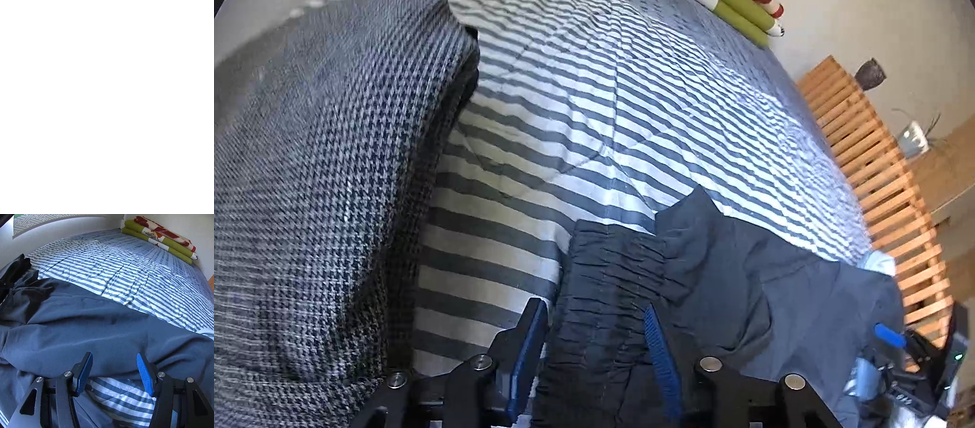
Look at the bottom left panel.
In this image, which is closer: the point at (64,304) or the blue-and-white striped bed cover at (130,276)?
point at (64,304)
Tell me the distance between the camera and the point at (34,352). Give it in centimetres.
14.3
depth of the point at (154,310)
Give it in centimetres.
25.1
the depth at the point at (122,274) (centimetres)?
32.3
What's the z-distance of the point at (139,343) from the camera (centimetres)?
16.1
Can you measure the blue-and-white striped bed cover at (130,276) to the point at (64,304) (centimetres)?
23.8
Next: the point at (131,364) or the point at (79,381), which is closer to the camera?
point at (79,381)
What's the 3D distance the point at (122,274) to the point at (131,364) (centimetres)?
29.1
